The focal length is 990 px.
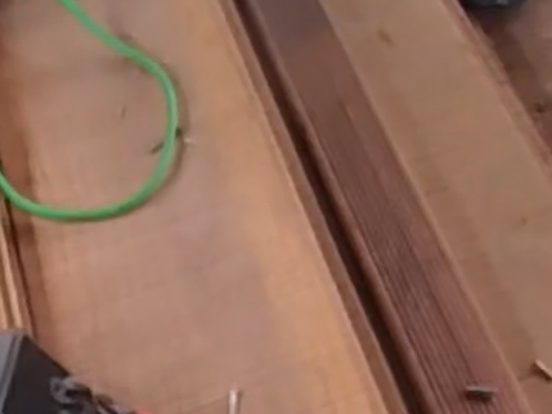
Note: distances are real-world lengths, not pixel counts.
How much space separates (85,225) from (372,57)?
36.4 centimetres

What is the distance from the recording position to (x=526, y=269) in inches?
31.46

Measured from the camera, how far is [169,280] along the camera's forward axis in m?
0.69

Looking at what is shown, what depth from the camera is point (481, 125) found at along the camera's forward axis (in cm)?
91.0

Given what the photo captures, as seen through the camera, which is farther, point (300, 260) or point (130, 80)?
point (130, 80)

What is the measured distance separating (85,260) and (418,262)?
25.4 centimetres

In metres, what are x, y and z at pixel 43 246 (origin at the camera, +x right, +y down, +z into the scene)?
(-0.162, 0.028, 0.722)

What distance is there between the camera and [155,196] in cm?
73.1

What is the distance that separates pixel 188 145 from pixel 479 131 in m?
0.30

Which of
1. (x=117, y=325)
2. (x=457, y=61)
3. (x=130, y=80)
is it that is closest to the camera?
(x=117, y=325)

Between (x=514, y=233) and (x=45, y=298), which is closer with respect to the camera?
(x=45, y=298)

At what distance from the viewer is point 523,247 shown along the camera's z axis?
32.14 inches

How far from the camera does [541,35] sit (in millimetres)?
1092

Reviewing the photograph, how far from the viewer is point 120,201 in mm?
736

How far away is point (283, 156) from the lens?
0.74 meters

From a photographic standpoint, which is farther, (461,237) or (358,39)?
(358,39)

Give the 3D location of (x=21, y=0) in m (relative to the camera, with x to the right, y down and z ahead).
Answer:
(-0.210, -0.172, 0.860)

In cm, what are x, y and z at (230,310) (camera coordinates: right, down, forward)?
(-2.9, 6.8, 66.2)

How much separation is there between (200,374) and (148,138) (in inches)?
7.96

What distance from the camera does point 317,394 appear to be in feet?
2.05

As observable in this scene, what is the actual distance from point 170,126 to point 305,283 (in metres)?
0.18

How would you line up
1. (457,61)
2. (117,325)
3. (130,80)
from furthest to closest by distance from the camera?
(457,61) > (130,80) > (117,325)

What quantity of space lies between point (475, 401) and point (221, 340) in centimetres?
19.7
